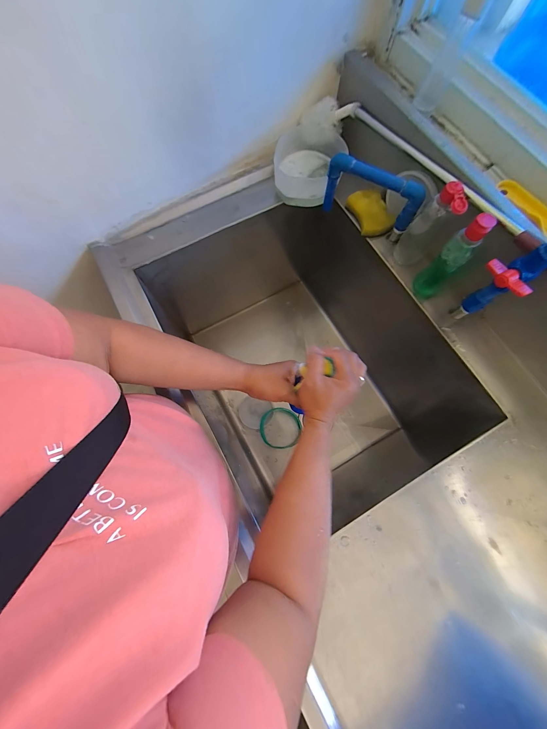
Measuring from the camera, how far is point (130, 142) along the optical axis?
432mm

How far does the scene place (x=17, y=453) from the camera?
0.509ft

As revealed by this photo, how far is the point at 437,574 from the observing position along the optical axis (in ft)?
1.291

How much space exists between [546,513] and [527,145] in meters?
0.590

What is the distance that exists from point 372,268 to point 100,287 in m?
0.731

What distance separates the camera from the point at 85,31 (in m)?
0.269

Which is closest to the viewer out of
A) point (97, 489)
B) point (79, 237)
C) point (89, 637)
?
point (89, 637)

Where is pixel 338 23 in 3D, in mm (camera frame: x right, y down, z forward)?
(120, -630, 485)

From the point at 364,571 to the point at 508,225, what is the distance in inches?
22.05

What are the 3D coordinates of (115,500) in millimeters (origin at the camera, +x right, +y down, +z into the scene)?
(-113, 97, 187)

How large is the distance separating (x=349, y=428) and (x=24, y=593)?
81.3 centimetres

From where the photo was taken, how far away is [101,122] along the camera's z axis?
37.7cm

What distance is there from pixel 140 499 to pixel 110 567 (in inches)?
1.75

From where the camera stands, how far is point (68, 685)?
0.110 metres

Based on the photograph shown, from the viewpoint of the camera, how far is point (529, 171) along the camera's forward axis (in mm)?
437

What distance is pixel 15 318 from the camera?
218 mm

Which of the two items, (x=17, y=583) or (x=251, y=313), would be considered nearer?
(x=17, y=583)

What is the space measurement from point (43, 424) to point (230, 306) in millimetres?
747

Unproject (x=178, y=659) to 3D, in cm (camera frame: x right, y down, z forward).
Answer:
(-5.1, 15.9, 14.1)

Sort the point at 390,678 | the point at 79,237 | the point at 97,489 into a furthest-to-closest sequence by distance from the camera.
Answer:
1. the point at 79,237
2. the point at 390,678
3. the point at 97,489

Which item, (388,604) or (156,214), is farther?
(156,214)

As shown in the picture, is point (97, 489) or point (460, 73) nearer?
point (97, 489)

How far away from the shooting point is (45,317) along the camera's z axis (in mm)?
244
